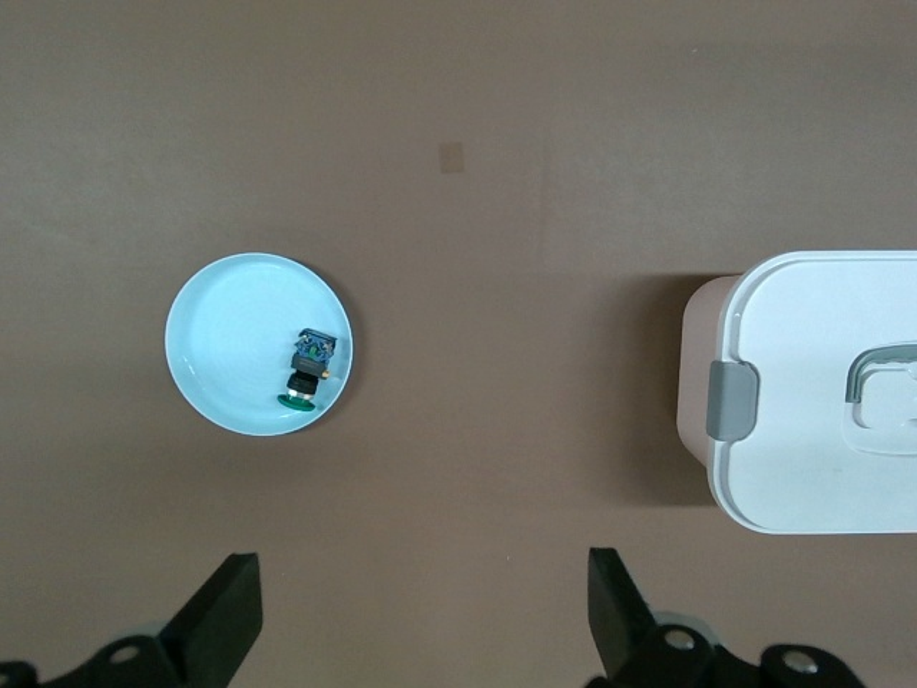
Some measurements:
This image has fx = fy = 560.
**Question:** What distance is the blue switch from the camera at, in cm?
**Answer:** 54.6 centimeters

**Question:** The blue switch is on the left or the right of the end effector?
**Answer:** left

